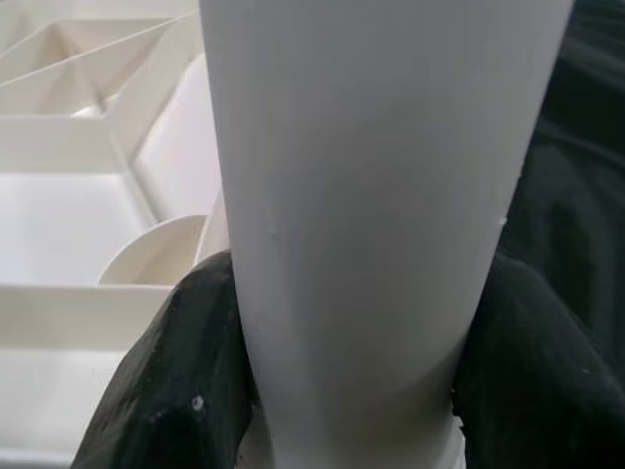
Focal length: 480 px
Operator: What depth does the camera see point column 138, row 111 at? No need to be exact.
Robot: about 28 cm
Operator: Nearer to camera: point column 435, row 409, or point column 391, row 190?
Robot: point column 391, row 190
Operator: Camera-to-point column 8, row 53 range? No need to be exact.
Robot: about 33 cm
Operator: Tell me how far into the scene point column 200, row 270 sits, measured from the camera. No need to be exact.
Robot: about 7 cm
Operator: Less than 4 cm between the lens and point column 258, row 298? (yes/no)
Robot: no
